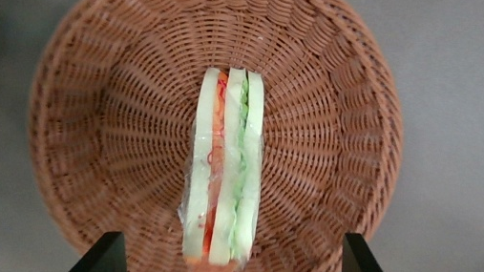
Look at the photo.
The basket at 99,77 — depth? [cm] No need to be exact.
32
Do we move right or left to line up with the sandwich at 227,163?
left
In the approach direction, what's the distance between the fingertips and the sandwich at 227,163? [cm] No need to be exact.
9
What lateral offset separates the basket at 99,77 from the gripper's fingertips? [cm] No need to be exact.
left: 13
